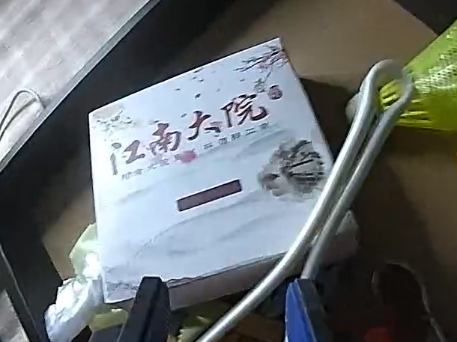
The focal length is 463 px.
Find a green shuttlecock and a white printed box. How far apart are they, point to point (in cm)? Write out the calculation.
Green shuttlecock: at (450, 85), depth ≈ 20.0 cm
White printed box: at (210, 167), depth ≈ 22.7 cm
Difference across the image ≈ 12.1 cm
Depth difference = 22.7 - 20.0 = 2.7 cm
Distance = √(difference across the image² + depth difference²) = √(12.1² + 2.7²) = 12.4 cm
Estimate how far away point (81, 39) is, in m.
0.378
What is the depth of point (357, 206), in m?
0.245
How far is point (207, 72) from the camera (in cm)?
25.6
